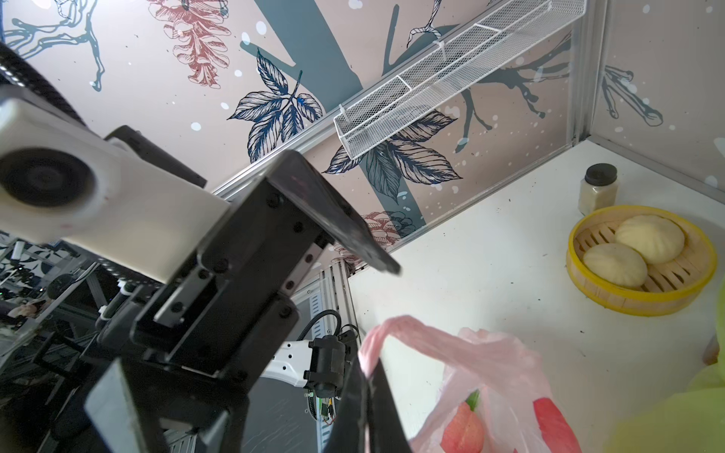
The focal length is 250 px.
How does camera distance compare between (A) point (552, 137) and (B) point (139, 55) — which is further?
(A) point (552, 137)

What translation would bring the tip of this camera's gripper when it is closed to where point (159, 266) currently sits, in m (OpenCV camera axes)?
(-0.094, -0.032, 0.021)

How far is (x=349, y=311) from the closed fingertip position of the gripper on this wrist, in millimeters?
589

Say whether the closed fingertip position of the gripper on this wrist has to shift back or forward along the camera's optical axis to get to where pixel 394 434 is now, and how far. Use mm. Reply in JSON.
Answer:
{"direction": "back", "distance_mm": 31}

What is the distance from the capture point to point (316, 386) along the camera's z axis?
43.7 centimetres

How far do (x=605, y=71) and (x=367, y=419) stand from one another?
2.675 ft

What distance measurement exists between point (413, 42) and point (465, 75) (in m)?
0.119

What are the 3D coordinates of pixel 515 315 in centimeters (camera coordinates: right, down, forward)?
(28.4, 15.9, 47.4)

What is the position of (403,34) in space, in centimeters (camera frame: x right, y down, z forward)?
(7.5, -33.1, 47.5)

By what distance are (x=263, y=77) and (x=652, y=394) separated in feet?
2.489

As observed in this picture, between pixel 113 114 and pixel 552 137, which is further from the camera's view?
pixel 552 137

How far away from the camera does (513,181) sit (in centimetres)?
67.2

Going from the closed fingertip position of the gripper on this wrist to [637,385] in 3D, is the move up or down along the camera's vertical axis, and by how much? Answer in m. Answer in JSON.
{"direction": "down", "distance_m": 0.164}

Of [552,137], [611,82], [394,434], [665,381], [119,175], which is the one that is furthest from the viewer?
[552,137]

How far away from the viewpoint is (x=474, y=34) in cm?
46.1

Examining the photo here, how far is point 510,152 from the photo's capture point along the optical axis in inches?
27.10

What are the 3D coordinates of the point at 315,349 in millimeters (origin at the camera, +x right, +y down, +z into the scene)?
(-89, 215, 468)

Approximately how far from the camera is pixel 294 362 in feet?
1.466

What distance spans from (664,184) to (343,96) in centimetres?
64.5

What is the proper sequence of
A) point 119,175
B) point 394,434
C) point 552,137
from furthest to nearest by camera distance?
point 552,137 > point 119,175 > point 394,434

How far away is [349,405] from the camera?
0.237 ft

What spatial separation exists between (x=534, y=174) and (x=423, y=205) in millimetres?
282

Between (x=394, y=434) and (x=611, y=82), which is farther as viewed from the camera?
(x=611, y=82)

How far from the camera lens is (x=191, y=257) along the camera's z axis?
0.124m

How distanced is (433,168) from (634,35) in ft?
1.410

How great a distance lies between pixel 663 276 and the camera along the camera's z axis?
396 mm

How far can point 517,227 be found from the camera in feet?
1.894
